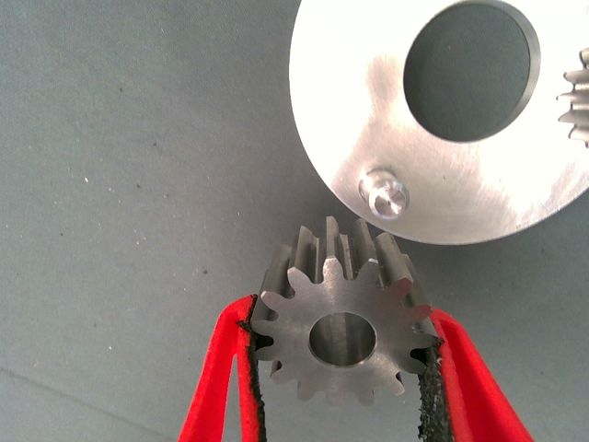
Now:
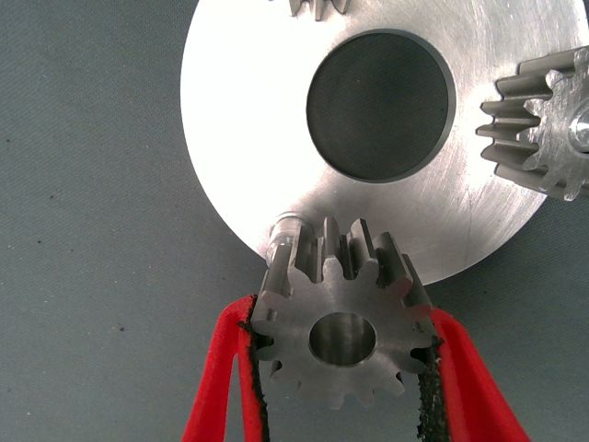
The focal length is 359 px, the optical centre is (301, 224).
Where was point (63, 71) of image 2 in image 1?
[183, 26]
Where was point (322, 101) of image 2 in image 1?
[416, 65]
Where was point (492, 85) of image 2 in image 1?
[577, 54]
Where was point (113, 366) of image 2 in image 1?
[194, 305]
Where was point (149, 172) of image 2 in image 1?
[250, 123]
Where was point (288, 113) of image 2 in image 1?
[387, 74]
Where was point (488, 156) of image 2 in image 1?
[565, 120]
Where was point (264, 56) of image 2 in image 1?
[372, 20]
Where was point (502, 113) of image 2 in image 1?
[582, 81]
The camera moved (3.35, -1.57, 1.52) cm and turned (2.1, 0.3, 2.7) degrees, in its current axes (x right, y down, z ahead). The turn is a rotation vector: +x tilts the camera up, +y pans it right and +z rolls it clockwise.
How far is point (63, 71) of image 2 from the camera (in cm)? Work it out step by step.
Match in image 1: (183, 26)
Lens distortion: small
Corrected for the turn = (183, 26) rotated by (-2.1, -0.3, -2.7) degrees = (174, 48)
Disparity in x = 174 - 63 = 111 px
Pixels from centre = 174 - 301 = -127 px
Depth = (focal length * move right - pixels from centre * move ahead) / disparity = (359 * 3.35 - (-127) * 1.52) / 111 = (1202.65 - (-193.04)) / 111 = 1395.69 / 111 = 12.6 cm
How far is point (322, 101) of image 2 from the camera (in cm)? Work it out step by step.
Match in image 1: (416, 65)
Lens distortion: small
Corrected for the turn = (416, 65) rotated by (-2.1, -0.3, -2.7) degrees = (405, 76)
Disparity in x = 405 - 322 = 83 px
Pixels from centre = 405 - 301 = 104 px
Depth = (focal length * move right - pixels from centre * move ahead) / disparity = (359 * 3.35 - 104 * 1.52) / 83 = (1202.65 - 158.08) / 83 = 1044.57 / 83 = 12.6 cm
